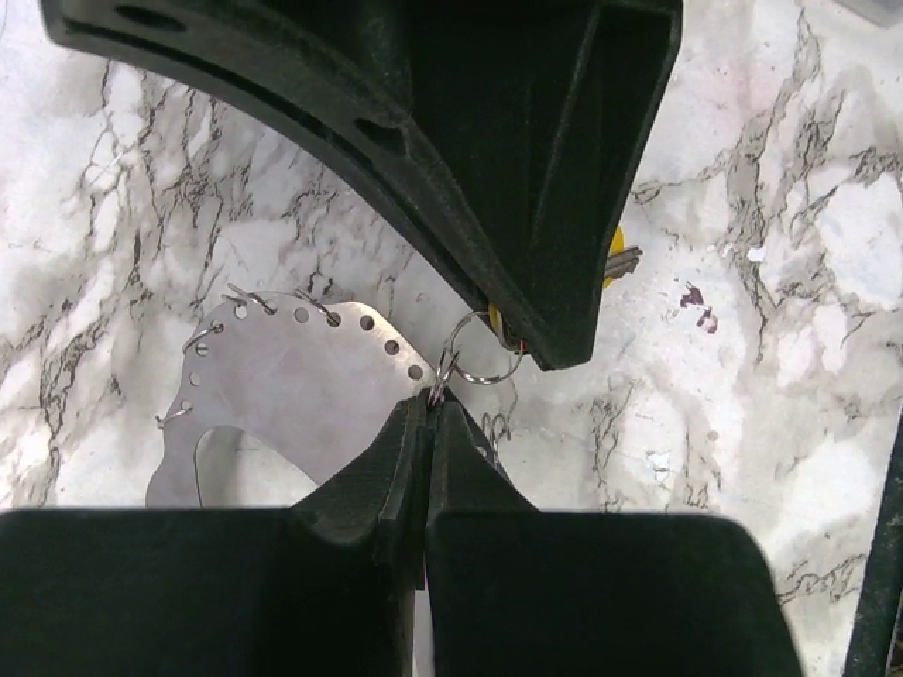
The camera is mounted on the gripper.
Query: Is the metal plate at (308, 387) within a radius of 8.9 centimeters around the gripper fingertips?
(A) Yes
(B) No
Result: (A) Yes
